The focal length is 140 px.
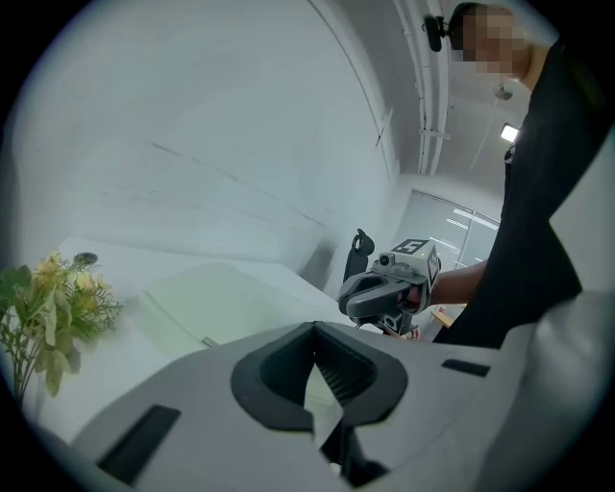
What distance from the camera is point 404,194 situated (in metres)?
2.105

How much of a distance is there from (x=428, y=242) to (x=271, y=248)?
667 millimetres

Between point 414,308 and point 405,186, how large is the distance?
2.658 meters

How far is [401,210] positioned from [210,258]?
2.560 m

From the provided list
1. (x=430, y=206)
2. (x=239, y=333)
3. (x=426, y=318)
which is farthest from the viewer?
(x=430, y=206)

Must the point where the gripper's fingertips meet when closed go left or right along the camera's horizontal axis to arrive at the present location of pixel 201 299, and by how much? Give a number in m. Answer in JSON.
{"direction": "left", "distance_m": 0.259}

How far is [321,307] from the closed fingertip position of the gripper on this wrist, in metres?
0.417

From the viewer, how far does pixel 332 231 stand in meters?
1.120

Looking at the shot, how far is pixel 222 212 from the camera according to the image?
488mm

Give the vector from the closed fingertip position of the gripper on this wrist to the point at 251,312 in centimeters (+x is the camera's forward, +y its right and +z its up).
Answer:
(21.0, -14.9, -10.8)

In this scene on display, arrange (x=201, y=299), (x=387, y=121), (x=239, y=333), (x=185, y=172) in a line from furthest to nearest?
(x=387, y=121), (x=185, y=172), (x=201, y=299), (x=239, y=333)

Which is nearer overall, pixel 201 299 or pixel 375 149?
pixel 201 299

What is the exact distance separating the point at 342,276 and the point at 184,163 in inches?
64.37

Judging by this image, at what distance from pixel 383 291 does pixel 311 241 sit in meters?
0.810

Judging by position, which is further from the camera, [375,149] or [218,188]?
[375,149]

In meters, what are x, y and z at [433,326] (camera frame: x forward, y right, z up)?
(1.533, 1.778, -1.144)

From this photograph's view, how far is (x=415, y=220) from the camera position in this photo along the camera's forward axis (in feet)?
6.514

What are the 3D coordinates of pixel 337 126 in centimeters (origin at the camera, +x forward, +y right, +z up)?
(72.5, 17.3, 73.2)

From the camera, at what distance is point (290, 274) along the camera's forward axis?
2.353 ft

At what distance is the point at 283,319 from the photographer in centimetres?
34.6

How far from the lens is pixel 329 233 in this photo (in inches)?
43.18

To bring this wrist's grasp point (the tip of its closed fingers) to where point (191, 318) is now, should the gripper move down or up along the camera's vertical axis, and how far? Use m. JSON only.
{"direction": "down", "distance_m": 0.088}

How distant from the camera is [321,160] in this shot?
75.2 cm

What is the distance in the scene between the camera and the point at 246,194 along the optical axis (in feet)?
1.743

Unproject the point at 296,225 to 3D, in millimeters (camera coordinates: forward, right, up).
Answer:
(809, -73, 119)

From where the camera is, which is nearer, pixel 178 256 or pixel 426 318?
pixel 178 256

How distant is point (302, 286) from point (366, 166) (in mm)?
1187
